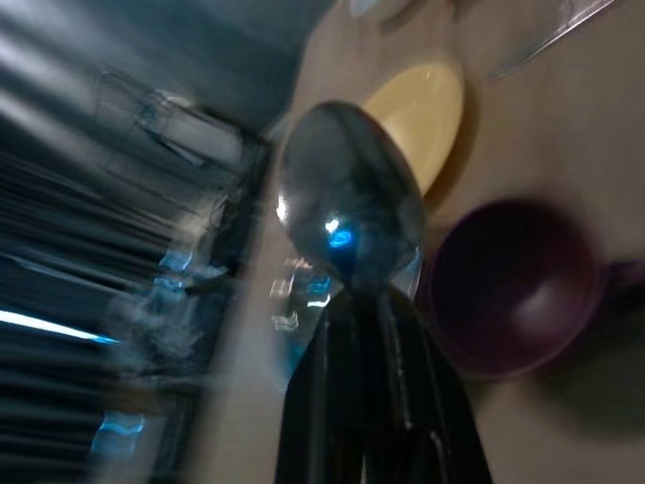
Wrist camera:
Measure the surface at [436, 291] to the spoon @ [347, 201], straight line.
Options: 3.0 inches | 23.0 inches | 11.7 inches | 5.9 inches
5.9 inches
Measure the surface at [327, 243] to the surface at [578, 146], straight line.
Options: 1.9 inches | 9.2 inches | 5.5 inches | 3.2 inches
9.2 inches
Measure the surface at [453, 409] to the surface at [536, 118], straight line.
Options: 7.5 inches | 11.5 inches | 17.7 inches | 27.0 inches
11.5 inches
